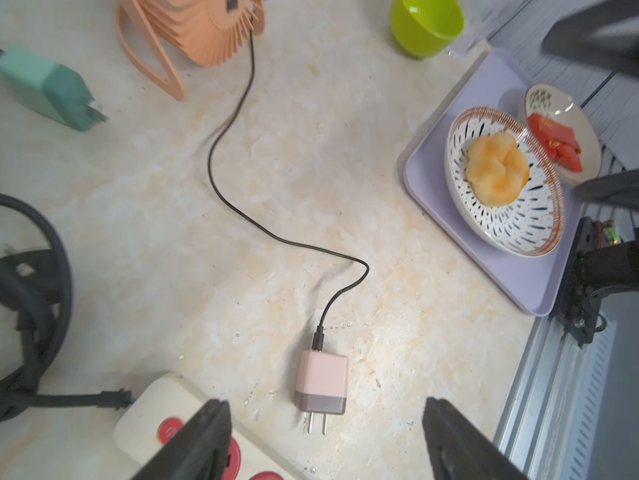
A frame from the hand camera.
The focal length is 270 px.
Question: How would the fingertips need to move, in centimeters along the camera axes x right, y up, z forward, to reach the orange desk fan? Give x, y, z.
Answer: [-9.0, 22.1, 12.3]

